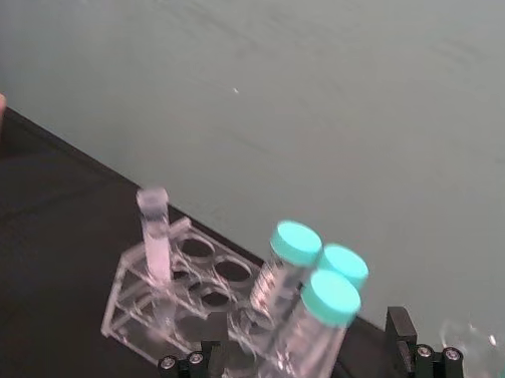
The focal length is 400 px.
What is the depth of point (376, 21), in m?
0.663
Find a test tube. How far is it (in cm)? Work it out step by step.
Location: (156, 232)
Edges: (142, 236), (168, 235)
Apparent size = sqrt((168 - 142)**2 + (236 - 235)**2) = 26 px
Actual size ~ 1.6 cm
Depth = focal length * actual size / apparent size = 400 * 1.6 / 26 = 24.6 cm
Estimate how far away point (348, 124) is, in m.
0.732
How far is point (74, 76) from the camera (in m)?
0.896
